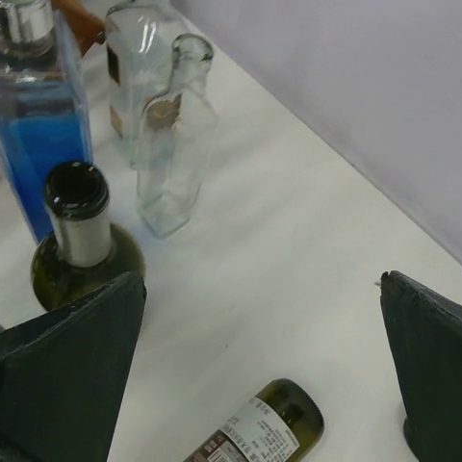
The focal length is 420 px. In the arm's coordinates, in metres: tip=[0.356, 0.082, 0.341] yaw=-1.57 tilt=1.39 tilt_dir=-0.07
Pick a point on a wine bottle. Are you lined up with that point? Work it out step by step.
Wine bottle: at (271, 432)
Spot straight below the gripper: (161, 393)
Gap right in the image ≈ 0.094 m
Gap up in the image ≈ -0.038 m
Image right, in the arm's axes = (cos(yaw), sin(yaw)) = (cos(-1.57), sin(-1.57)) = (0.001, -1.000)
Image up, in the arm's axes = (-sin(yaw), cos(yaw)) = (1.000, 0.001)
Move = gap right × image right + gap up × image up = 0.094 × (0.001, -1.000) + (-0.038) × (1.000, 0.001) = (-0.038, -0.094) m
Target = tip + move = (0.356, 0.082) + (-0.038, -0.094) = (0.318, -0.012) m
Length of the move = √((-0.038)² + (-0.094)²) = 0.101 m
Lined up (within 0.02 m)? 0.101 ≥ 0.02, so no
